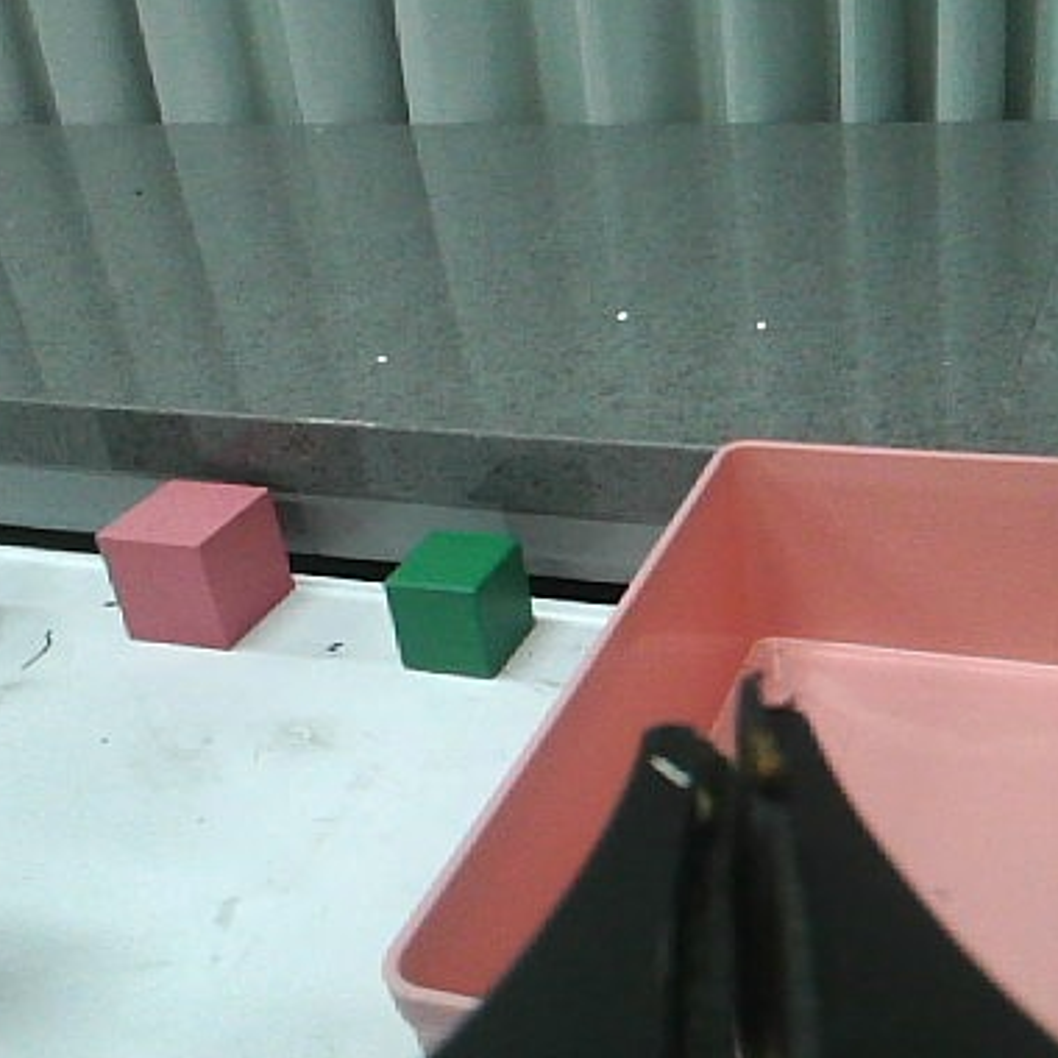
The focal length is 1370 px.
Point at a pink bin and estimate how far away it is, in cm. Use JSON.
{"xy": [1051, 661], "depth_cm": 60.6}
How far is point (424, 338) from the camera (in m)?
0.793
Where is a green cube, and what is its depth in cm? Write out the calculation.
Pixel: (463, 605)
Opposite edges: (391, 604), (530, 604)
Size in the image = 530 - 391 = 139 px
True size ~ 6.6 cm
Distance from the camera = focal length * true size / size in the image = 1370 * 6.6 / 139 = 65.1 cm
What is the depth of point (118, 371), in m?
0.782
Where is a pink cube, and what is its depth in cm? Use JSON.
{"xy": [196, 552], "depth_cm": 66.1}
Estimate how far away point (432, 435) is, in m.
0.675
